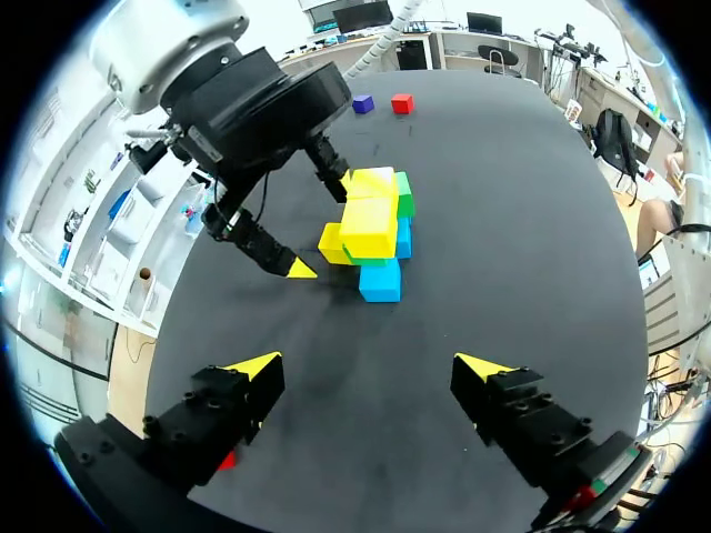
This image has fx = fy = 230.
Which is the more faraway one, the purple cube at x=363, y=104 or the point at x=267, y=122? the purple cube at x=363, y=104
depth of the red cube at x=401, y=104 about 336 mm
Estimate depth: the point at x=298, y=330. about 217 mm
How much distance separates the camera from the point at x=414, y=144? about 302 mm
